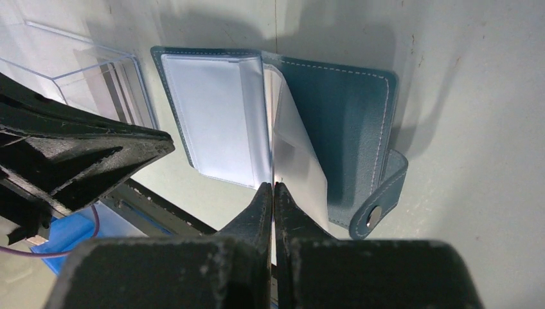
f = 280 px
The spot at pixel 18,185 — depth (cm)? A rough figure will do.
Close to 15 centimeters.

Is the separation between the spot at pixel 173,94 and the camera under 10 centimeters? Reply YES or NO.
NO

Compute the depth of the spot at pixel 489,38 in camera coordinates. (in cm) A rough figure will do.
About 10 centimeters.

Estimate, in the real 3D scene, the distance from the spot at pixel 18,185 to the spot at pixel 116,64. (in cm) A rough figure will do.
The distance is about 13 centimeters.

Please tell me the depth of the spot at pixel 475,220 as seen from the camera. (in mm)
The camera is 141 millimeters from the spot at pixel 475,220.

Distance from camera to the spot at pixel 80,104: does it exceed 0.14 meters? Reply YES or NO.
YES

